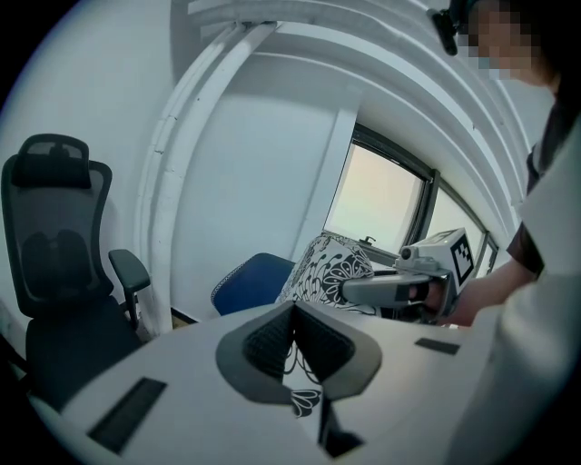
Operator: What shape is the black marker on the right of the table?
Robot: A flat, elongated rectangle
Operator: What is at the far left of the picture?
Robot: It is a black office chair with a headrest.
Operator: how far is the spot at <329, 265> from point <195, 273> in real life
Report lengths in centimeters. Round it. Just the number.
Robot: 80
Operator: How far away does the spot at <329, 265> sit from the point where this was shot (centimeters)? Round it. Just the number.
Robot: 16
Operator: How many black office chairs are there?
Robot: There is one black office chair.
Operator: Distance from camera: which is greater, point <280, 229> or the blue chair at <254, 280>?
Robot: point <280, 229>
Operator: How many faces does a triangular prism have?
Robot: Five faces
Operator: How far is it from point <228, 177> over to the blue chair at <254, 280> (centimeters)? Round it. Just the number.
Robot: 48
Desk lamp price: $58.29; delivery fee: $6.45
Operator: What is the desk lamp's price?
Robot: $58.29
